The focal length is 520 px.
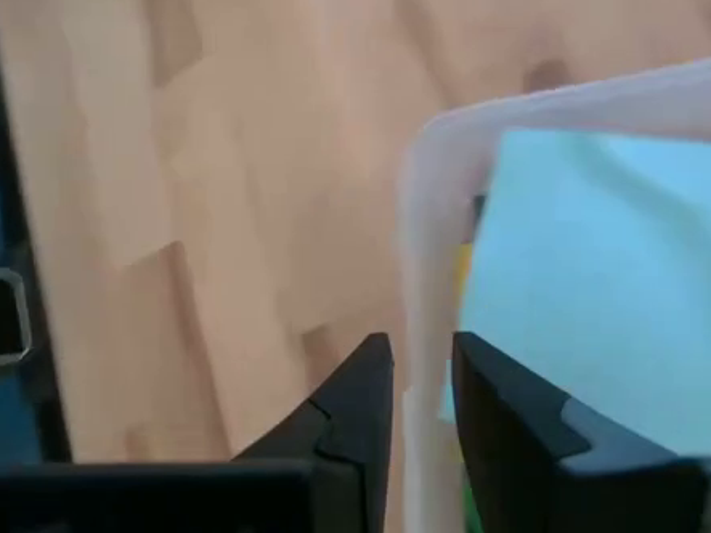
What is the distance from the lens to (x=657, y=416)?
113mm

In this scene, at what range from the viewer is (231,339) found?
0.672 feet

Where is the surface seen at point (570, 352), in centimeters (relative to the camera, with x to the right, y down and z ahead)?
(5.2, 2.1, 12.3)

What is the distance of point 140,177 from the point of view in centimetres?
23.3

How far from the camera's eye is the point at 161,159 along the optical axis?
22.7cm

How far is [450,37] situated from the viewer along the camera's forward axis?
170mm

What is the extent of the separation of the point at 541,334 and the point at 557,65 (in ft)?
0.274

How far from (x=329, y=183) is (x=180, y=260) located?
0.076m

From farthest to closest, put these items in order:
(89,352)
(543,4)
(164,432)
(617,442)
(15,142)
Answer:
(15,142) > (89,352) > (164,432) > (543,4) > (617,442)

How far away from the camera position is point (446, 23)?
171 millimetres

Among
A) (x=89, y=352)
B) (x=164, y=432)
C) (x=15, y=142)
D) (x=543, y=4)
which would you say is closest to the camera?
(x=543, y=4)

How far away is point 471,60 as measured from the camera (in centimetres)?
16.6

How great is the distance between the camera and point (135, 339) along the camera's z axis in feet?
0.750

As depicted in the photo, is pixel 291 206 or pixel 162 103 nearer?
pixel 291 206

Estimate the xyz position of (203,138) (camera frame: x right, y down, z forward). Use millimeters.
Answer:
(-62, -52, 217)

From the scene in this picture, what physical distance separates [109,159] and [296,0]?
4.43 inches

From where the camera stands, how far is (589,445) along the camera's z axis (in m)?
0.060

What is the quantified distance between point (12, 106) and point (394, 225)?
23.2cm

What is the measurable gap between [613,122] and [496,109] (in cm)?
3.5

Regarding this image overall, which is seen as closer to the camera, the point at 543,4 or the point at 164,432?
the point at 543,4

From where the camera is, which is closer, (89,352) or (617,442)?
(617,442)

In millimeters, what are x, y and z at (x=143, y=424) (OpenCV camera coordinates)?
(-89, 67, 224)

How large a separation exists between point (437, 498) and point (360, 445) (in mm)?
118
